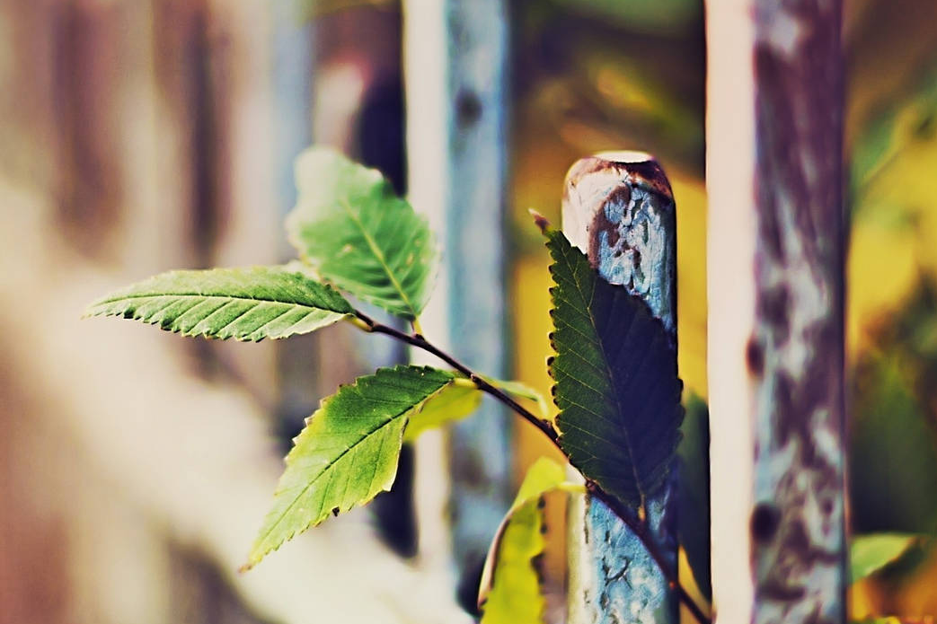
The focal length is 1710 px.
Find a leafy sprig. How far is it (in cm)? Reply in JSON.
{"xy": [423, 397], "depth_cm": 31.8}
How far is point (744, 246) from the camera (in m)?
0.27
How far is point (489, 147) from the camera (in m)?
0.40
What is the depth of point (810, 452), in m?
0.28
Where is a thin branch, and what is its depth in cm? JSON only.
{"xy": [552, 436], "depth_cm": 31.6}
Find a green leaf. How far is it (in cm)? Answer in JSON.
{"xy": [613, 382], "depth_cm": 30.5}
